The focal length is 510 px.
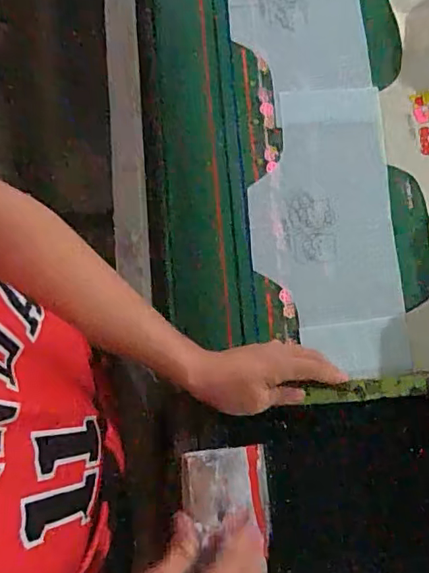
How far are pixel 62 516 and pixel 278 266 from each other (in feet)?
1.07

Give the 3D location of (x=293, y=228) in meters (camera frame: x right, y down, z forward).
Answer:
(0.094, -0.066, 0.581)

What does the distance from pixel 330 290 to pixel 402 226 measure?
0.385 feet

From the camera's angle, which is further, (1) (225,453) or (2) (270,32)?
(2) (270,32)

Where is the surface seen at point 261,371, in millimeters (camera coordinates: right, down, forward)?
(47, 81, 478)

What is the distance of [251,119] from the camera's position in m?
0.61

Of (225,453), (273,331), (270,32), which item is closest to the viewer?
(225,453)

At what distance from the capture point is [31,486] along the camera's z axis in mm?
356

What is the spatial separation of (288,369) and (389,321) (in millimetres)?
146

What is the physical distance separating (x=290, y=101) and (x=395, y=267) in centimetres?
23.4

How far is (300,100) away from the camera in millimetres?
611

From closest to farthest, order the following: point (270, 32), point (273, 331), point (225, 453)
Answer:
point (225, 453) → point (273, 331) → point (270, 32)

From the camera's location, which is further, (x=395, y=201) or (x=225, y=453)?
(x=395, y=201)

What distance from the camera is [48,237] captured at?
1.411ft

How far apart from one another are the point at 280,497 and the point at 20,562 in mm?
253

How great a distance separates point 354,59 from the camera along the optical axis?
61.9 cm

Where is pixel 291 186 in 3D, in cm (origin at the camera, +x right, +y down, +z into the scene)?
(9.3, -11.5, 58.8)

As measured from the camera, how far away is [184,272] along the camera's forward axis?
58.1 centimetres

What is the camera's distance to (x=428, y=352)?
53.7 cm

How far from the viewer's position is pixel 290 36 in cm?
63.2

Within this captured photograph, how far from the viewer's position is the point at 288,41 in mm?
631

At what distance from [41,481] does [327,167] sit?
43.7cm
